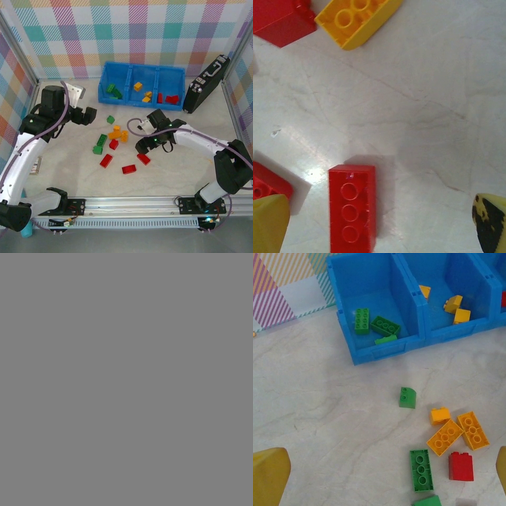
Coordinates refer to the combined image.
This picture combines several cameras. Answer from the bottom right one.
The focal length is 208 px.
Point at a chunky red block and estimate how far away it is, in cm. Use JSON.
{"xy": [461, 466], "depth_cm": 32.9}
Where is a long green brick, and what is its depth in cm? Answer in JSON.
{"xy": [421, 469], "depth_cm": 34.2}
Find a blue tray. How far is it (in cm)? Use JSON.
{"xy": [383, 356], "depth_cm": 43.0}
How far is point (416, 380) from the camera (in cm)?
43.5
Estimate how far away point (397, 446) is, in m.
0.38
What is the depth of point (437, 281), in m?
0.56
